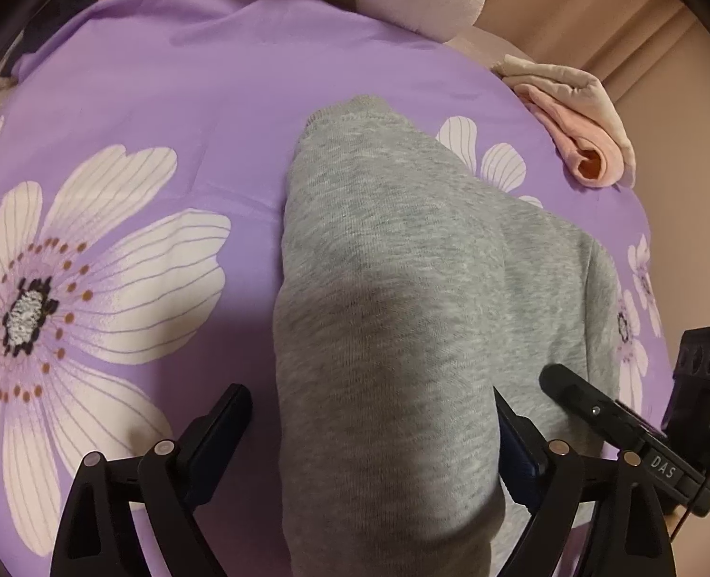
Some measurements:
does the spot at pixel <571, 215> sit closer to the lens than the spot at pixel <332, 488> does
nope

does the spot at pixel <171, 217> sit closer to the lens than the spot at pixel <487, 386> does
nope

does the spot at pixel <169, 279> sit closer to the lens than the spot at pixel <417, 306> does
nope

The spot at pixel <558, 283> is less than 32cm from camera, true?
yep

